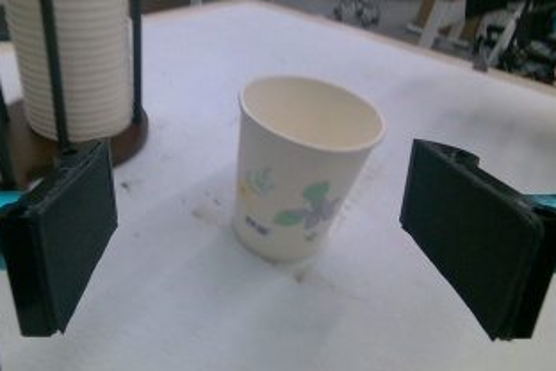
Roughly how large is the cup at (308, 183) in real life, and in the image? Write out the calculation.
True size ≈ 9.8 cm
Edge pixels: (305, 259), (313, 79)
Size in pixels = sqrt((313 - 305)^2 + (259 - 79)^2) = 180 px
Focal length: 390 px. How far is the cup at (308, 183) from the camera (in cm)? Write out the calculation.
Depth = focal length * true size / size in pixels = 390 * 9.8 / 180 = 21.2 cm
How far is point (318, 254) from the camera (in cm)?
21.7
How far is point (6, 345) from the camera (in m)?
0.156
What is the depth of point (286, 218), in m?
0.190
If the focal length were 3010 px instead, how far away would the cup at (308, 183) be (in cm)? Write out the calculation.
Depth = focal length * true size / size in pixels = 3010 * 9.8 / 180 = 163.9 cm
